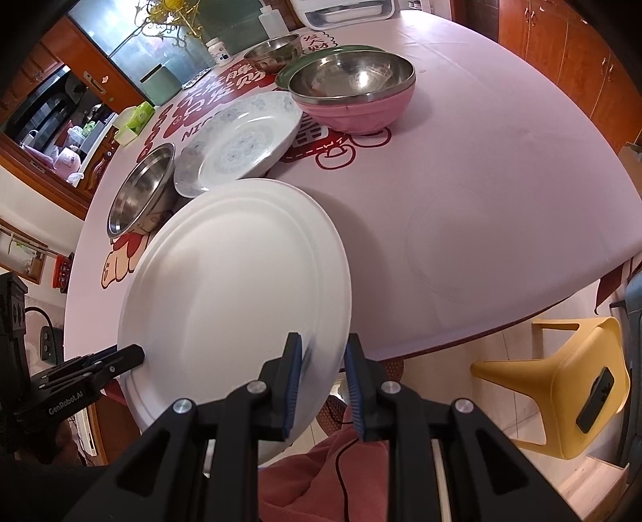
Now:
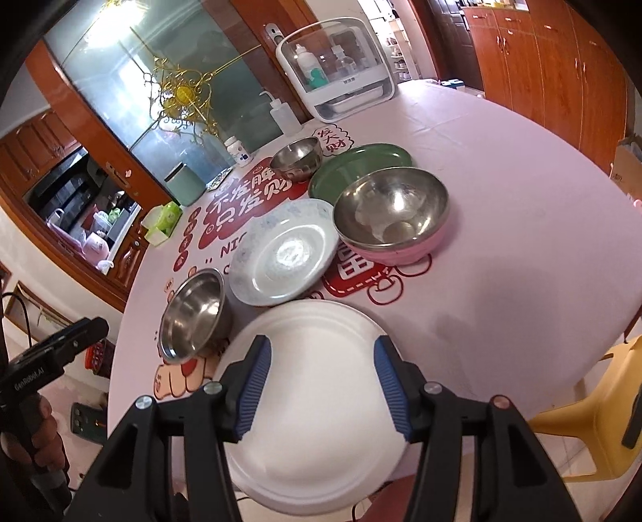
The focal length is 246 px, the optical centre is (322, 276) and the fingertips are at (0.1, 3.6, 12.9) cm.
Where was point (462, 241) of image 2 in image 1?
[429, 126]
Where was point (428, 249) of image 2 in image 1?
[386, 119]
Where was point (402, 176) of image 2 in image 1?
[370, 58]
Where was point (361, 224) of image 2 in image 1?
[318, 90]
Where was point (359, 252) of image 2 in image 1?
[308, 109]
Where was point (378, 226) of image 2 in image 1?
[337, 97]
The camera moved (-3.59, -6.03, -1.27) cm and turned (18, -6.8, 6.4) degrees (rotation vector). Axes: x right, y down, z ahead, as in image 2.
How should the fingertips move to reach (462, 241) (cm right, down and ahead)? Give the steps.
In image 1: (429, 126)
Lens distortion: too large to triangulate
Depth ≈ 24.2 cm
Right of the camera ≈ 15.8 cm
Down from the camera ≈ -4.0 cm
Offset = (right, down, depth) - fingertips = (15.8, -4.0, 24.2) - (0.1, 3.6, 12.9) = (15.7, -7.6, 11.3) cm
If I closed now, would that point be between the fingertips? no
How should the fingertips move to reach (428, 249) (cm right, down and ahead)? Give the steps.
In image 1: (386, 119)
Lens distortion: too large to triangulate
Depth ≈ 21.7 cm
Right of the camera ≈ 10.1 cm
Down from the camera ≈ -2.5 cm
Offset = (right, down, depth) - fingertips = (10.1, -2.5, 21.7) - (0.1, 3.6, 12.9) = (10.0, -6.1, 8.8) cm
If I closed now, would that point be between the fingertips? no
